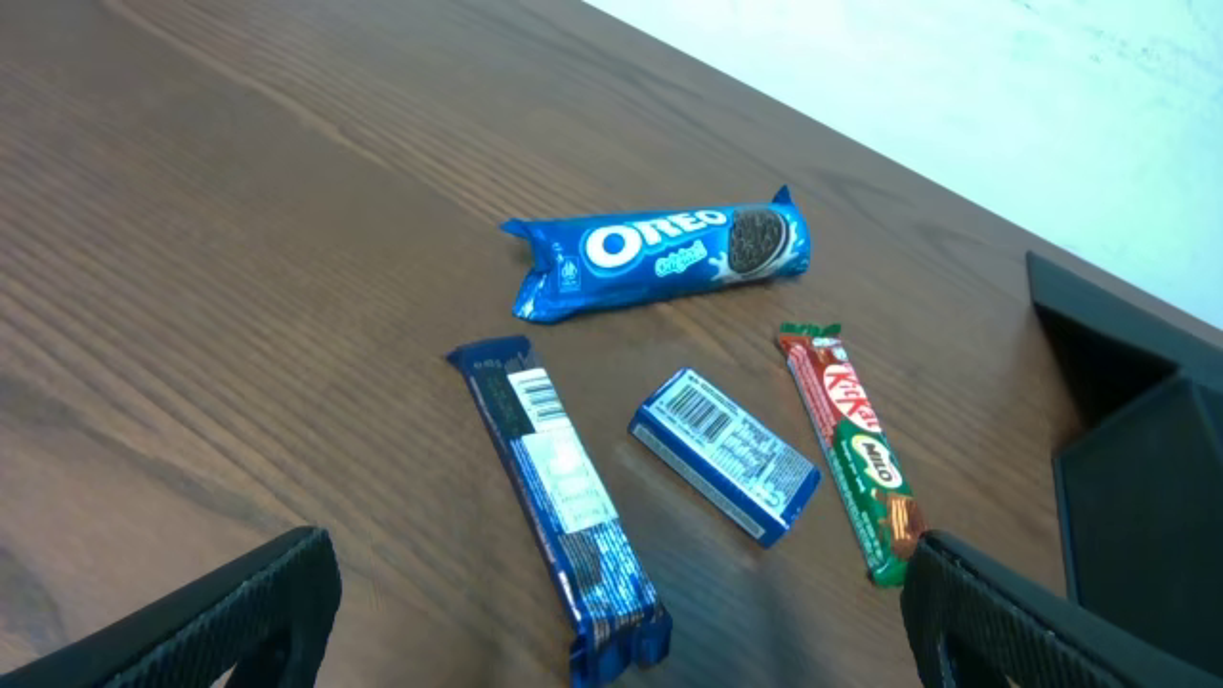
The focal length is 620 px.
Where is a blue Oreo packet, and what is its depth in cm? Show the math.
Location: (625, 258)
Opposite edges: (654, 211), (664, 298)
Size in pixels = sqrt((664 - 654)**2 + (298 - 211)**2) = 88 px
Real size ~ 4.5 cm
Distance from the camera = focal length * real size / size in pixels = 620 * 4.5 / 88 = 31.7 cm
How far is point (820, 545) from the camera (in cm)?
26.6
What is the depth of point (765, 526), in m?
0.25
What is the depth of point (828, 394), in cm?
30.4
